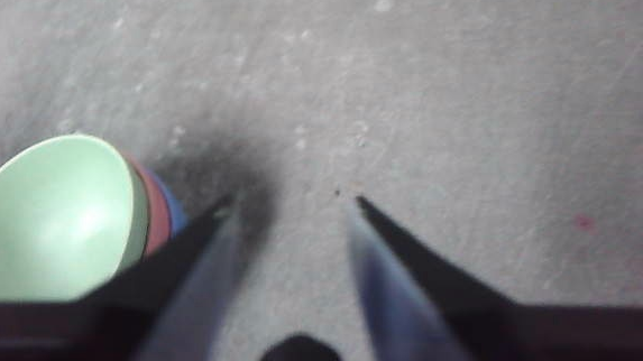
> Figure out whether the green bowl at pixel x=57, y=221 lies left or right of the hand.
Left.
> Compute the distance along the gripper's forward axis from the finger tips to the green bowl. Give it in m.
0.196 meters.
